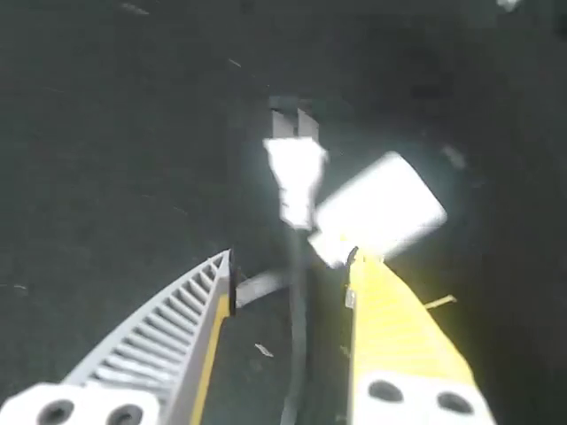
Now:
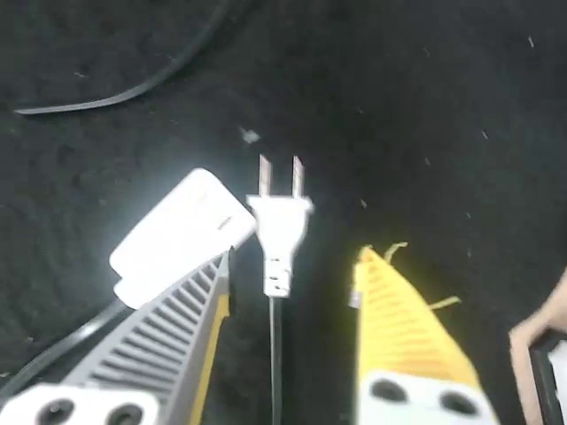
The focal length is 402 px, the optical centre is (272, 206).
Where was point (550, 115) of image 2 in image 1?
out of view
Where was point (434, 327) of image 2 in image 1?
on the gripper
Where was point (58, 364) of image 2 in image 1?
[259, 310]
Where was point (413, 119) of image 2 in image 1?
out of view
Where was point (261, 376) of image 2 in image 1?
hidden
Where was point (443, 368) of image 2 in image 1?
on the gripper
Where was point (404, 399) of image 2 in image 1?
on the gripper
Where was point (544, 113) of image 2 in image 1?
out of view
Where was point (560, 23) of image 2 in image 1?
out of view
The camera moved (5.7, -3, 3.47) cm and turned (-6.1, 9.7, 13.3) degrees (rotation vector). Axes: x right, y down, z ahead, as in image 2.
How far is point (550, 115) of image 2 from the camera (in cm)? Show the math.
In image 1: out of view, so can't triangulate
Estimated depth ≈ 18.5 cm
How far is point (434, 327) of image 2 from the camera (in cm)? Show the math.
In image 1: it moves with the camera, so can't triangulate
Estimated depth ≈ 9.3 cm
